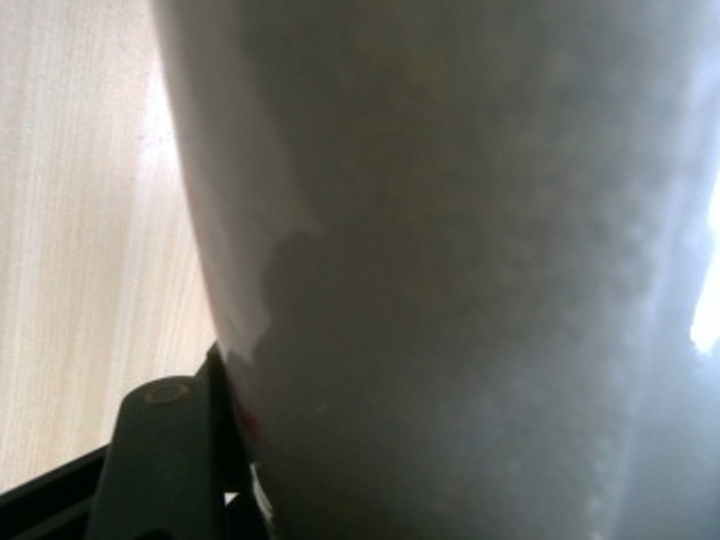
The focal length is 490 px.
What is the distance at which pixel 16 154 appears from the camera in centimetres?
17.5

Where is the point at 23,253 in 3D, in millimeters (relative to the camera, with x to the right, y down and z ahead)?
(-124, -6, 187)

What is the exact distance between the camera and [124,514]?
0.05 meters

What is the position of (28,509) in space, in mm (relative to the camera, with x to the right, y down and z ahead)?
(-42, 31, 65)

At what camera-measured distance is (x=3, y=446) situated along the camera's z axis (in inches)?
8.05

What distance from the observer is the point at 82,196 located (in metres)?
0.20

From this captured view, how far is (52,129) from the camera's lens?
0.603 feet

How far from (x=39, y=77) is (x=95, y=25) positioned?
0.103 feet

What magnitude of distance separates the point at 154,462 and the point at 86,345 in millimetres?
186

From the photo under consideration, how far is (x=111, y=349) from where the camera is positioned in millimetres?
235

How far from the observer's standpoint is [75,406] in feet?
0.73

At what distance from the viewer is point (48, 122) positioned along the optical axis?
182 millimetres

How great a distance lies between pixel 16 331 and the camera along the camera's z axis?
192 millimetres

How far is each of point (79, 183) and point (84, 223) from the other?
1.7cm

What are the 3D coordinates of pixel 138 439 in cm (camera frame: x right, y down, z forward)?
(-2.9, 2.2, 6.5)
